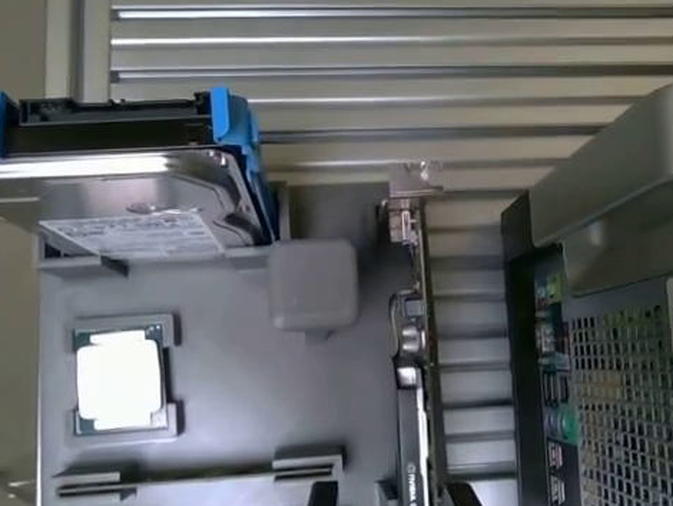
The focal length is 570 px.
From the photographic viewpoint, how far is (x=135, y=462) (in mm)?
293

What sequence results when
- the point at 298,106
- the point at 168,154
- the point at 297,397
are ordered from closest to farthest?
the point at 168,154 < the point at 297,397 < the point at 298,106

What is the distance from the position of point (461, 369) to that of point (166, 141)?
214 mm

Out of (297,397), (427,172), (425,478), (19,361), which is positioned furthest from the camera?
(19,361)

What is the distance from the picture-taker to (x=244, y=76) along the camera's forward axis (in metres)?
0.347

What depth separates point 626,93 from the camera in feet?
1.165

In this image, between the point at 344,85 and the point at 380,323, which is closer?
the point at 380,323

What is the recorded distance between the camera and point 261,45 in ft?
1.153

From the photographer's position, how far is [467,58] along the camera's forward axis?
1.164ft

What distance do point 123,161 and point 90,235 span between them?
0.263 feet

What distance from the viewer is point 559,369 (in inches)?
11.05

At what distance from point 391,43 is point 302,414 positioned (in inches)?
9.02

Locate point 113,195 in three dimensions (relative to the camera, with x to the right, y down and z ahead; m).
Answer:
(-0.077, -0.020, 0.197)

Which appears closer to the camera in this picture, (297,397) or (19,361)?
(297,397)

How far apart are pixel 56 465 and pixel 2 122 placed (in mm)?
196

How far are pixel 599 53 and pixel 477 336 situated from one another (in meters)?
0.198

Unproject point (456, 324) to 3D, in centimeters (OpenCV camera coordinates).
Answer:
(6.9, 4.2, 32.3)

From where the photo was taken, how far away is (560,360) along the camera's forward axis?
27.9 cm

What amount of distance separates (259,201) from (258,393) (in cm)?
12.0

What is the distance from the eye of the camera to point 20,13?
128.2 centimetres

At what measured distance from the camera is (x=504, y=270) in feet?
1.056

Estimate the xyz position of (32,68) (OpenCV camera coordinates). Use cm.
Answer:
(-66.2, -40.1, 125.9)

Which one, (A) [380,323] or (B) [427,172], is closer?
(B) [427,172]
